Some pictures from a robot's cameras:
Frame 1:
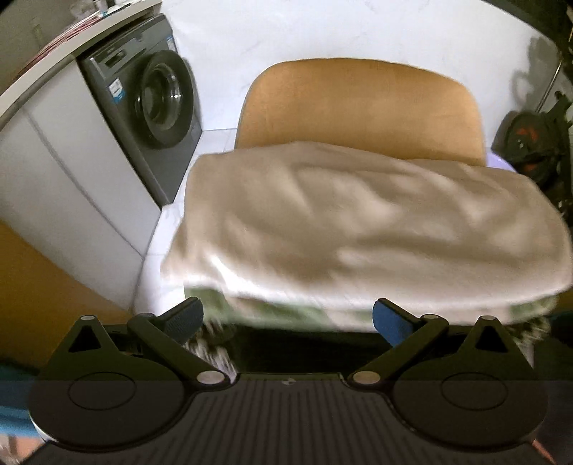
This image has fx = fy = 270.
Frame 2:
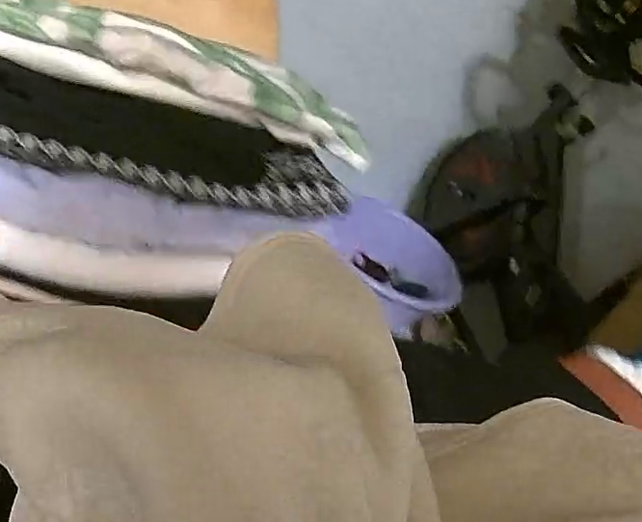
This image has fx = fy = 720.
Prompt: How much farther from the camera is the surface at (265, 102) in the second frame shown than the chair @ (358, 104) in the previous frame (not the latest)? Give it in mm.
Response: 325 mm

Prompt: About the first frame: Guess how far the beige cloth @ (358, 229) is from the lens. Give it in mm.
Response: 206 mm

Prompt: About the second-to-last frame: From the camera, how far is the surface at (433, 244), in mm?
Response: 194 mm

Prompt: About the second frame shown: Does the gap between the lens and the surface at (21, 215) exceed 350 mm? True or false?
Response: true

